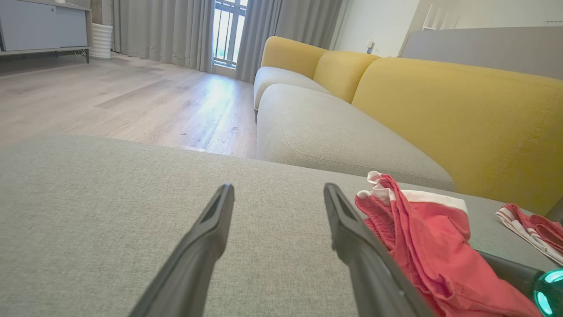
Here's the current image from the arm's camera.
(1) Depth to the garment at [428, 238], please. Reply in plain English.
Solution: The depth is 0.201 meters.
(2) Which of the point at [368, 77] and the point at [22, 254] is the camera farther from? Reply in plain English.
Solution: I think the point at [368, 77].
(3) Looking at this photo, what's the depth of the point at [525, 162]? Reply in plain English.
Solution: Somewhere near 0.605 meters.
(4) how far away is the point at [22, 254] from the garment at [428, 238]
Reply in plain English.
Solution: About 0.322 meters.
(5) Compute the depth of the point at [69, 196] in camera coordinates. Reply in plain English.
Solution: Maybe 0.212 meters.
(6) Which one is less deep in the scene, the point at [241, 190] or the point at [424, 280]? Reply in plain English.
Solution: The point at [424, 280] is nearer the lens.
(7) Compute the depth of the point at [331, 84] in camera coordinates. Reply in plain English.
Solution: The point at [331, 84] sits about 2.026 meters away.
